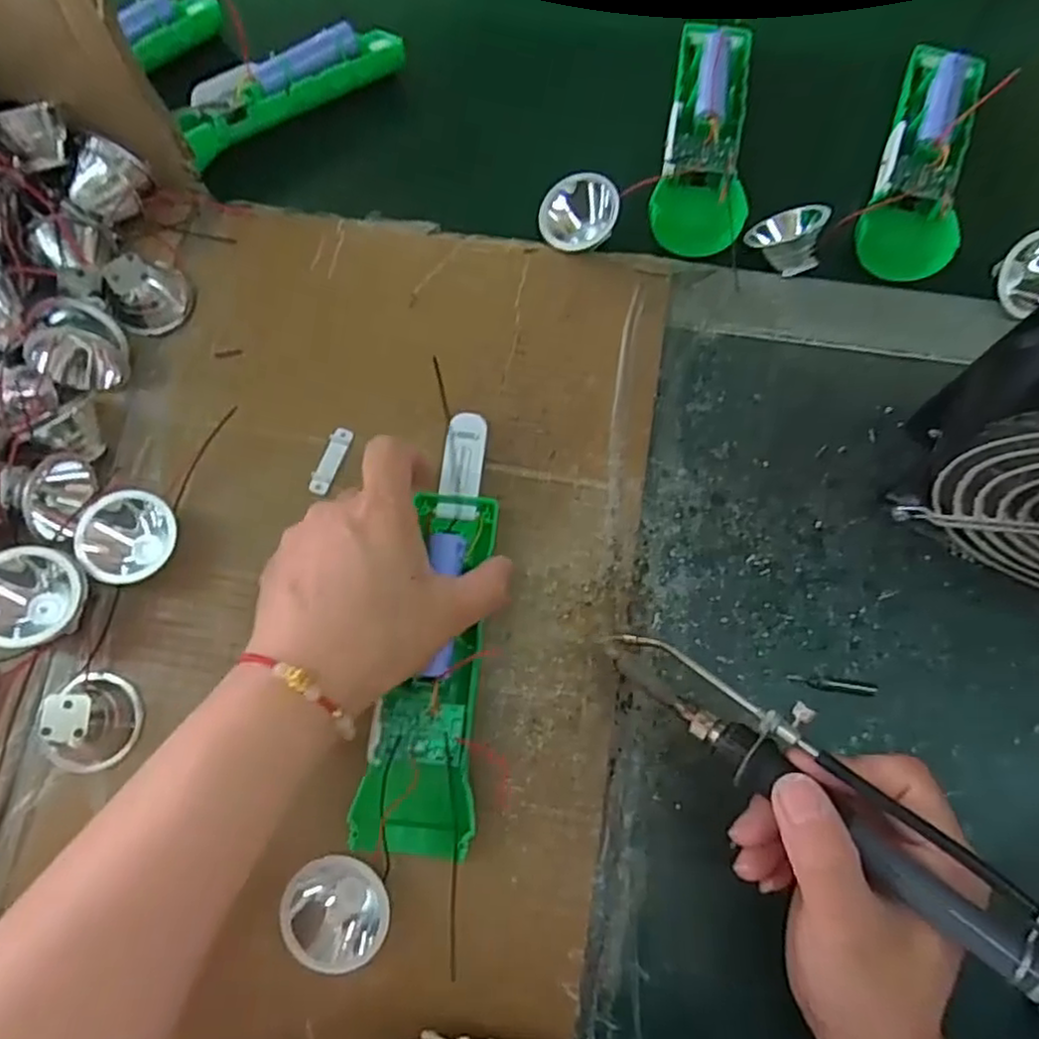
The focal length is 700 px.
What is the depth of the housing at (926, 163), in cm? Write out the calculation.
Opposite edges: (965, 52), (891, 282)
Actual size ≈ 13.5 cm
Size in the image = sqrt((965 - 891)^2 + (282 - 52)^2) = 242 px
Depth = focal length * actual size / size in the image = 700 * 13.5 / 242 = 39.0 cm
